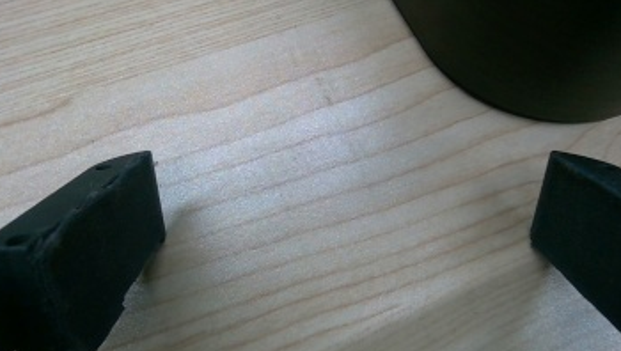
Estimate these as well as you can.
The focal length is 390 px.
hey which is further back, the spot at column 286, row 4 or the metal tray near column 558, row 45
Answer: spot at column 286, row 4
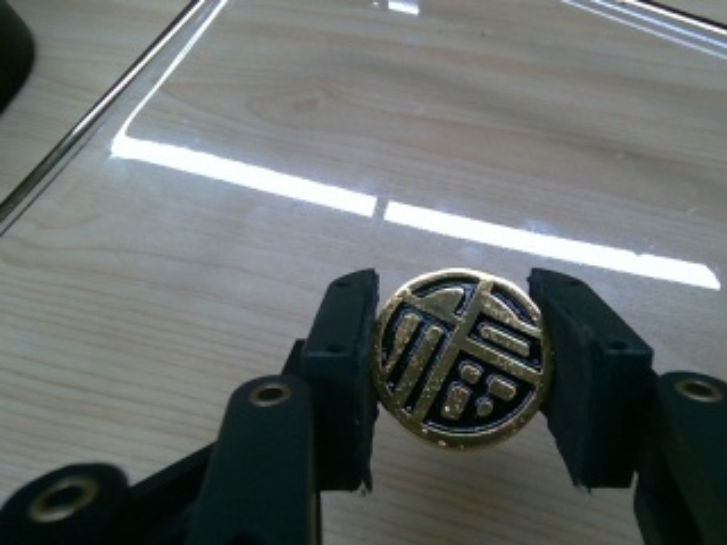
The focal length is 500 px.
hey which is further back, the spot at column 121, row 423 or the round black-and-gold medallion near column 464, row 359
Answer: spot at column 121, row 423
